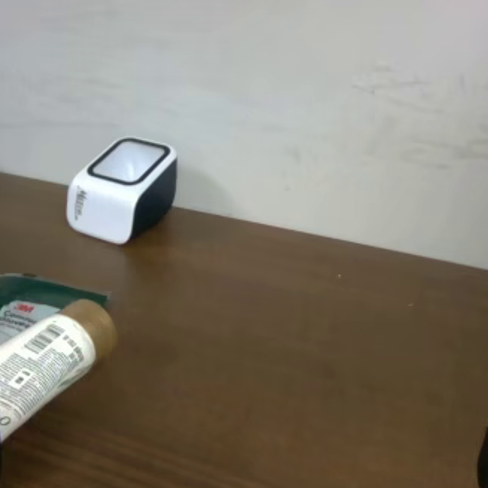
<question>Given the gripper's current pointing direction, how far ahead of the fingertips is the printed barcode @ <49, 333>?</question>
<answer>204 millimeters</answer>
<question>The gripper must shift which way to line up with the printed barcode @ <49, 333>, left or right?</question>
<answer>left</answer>
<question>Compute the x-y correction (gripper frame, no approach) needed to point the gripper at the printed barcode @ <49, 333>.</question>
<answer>120 millimeters to the left, 104 millimeters down</answer>
